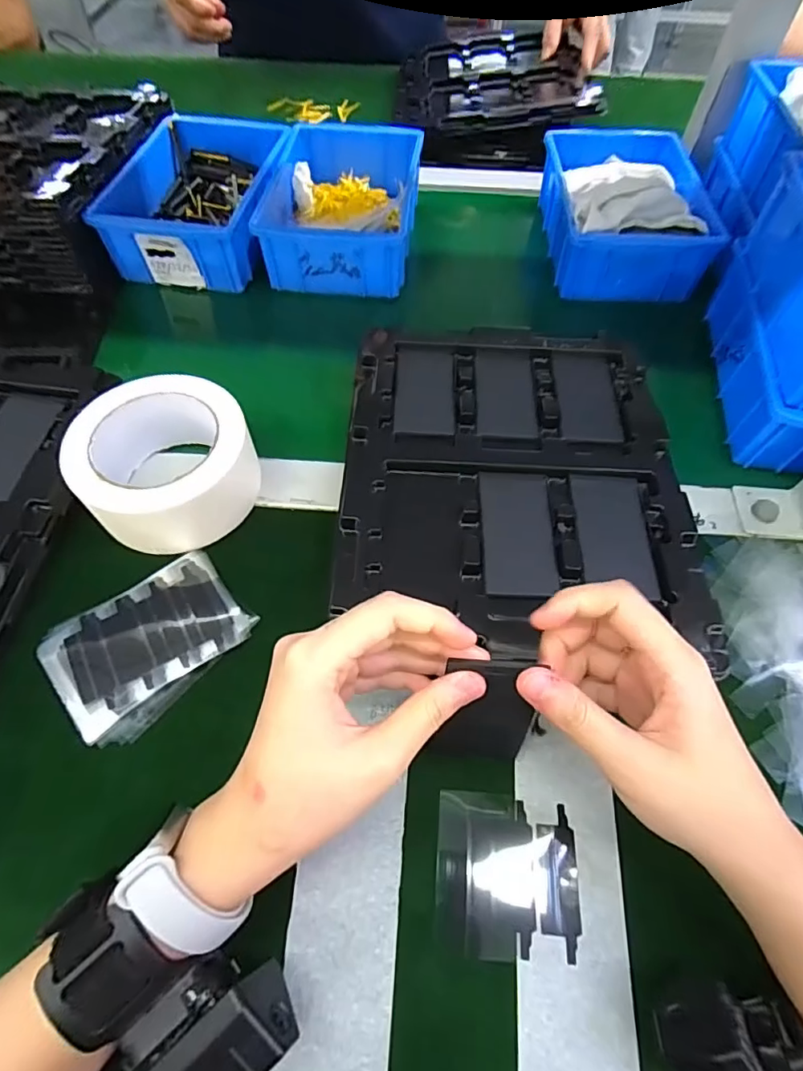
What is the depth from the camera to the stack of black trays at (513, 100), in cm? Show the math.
Edge pixels: (394, 103), (605, 103)
Real size across the line of sight: about 26.7 cm
Size in pixels = 605 - 394 = 211 px
Focal length: about 530 px
Distance from the camera = focal length * real size / size in pixels = 530 * 26.7 / 211 = 67.1 cm
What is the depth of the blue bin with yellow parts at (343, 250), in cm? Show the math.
Edge pixels: (333, 122), (333, 295)
Real size across the line of sight: about 17.3 cm
Size in pixels = 295 - 122 = 173 px
Distance from the camera = focal length * real size / size in pixels = 530 * 17.3 / 173 = 53.0 cm
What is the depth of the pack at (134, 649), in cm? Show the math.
Edge pixels: (64, 709), (221, 579)
Real size across the line of sight: about 12.4 cm
Size in pixels = sqrt((221 - 64)^2 + (709 - 579)^2) = 204 px
Distance from the camera = focal length * real size / size in pixels = 530 * 12.4 / 204 = 32.2 cm
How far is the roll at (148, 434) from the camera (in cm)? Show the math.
Edge pixels: (58, 467), (261, 467)
Real size across the line of sight: about 13.6 cm
Size in pixels = 261 - 58 = 203 px
Distance from the camera = focal length * real size / size in pixels = 530 * 13.6 / 203 = 35.5 cm
